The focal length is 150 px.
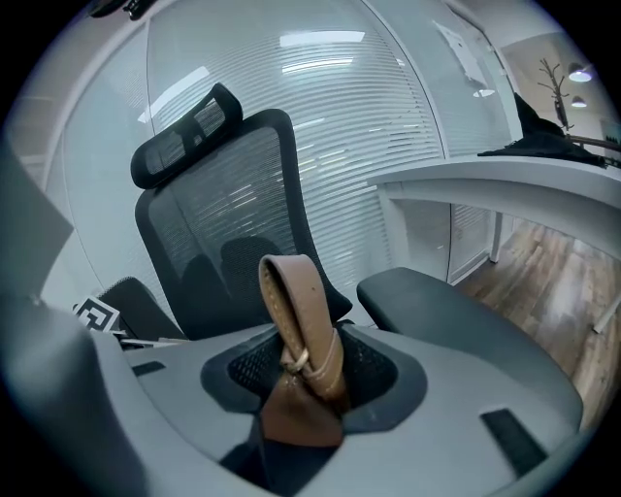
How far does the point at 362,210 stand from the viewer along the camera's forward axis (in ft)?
1.627

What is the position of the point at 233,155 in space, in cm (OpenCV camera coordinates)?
(-19.3, -22.7, 29.6)

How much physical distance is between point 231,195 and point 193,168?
156mm

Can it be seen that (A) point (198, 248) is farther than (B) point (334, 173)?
No

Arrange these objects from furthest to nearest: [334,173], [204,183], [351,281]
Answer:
[351,281]
[334,173]
[204,183]

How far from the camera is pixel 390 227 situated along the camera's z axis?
476mm

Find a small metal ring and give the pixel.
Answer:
[302, 360]

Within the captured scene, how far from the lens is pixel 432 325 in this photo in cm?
8.5

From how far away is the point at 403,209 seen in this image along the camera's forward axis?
428 millimetres

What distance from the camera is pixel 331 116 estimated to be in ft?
1.262

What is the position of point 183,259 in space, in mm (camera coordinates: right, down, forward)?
(-348, 28, 320)

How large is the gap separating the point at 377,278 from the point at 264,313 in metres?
0.279

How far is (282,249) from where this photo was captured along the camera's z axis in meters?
0.307

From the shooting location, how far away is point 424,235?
57.7cm

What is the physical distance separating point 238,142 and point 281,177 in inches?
6.13

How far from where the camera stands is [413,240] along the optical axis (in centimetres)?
57.3

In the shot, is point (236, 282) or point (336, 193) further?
point (336, 193)

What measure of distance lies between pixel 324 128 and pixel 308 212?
0.937 ft
